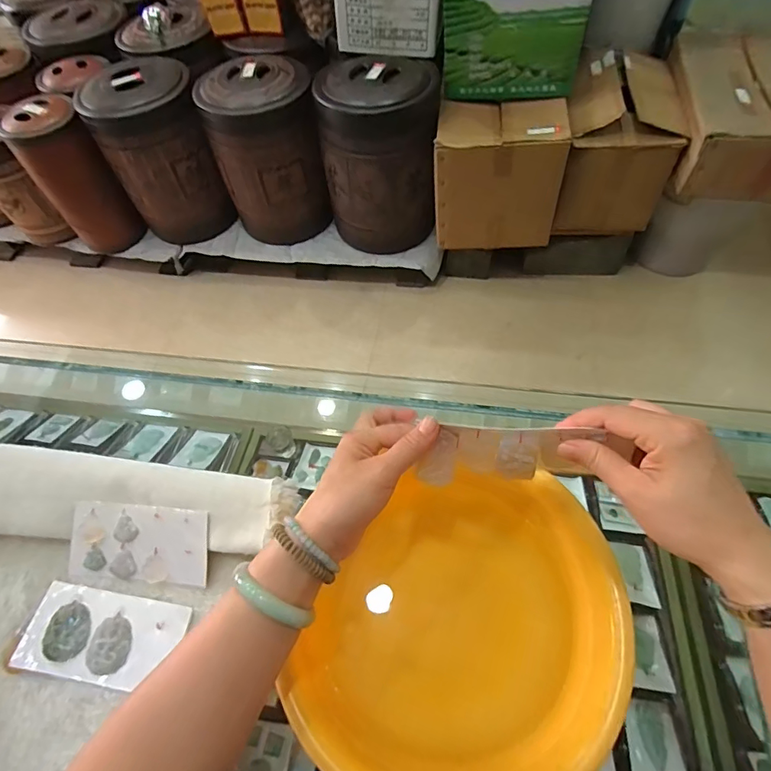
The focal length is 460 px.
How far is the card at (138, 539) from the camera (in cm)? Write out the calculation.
Edge pixels: (71, 537), (207, 550)
Physical size ≈ 14.3 cm
Size in pixels = √((207 − 71)² + (550 − 537)²) = 137 px
Distance from the camera = focal length × physical size ÷ size in pixels = 460 × 14.3 ÷ 137 = 48.0 cm
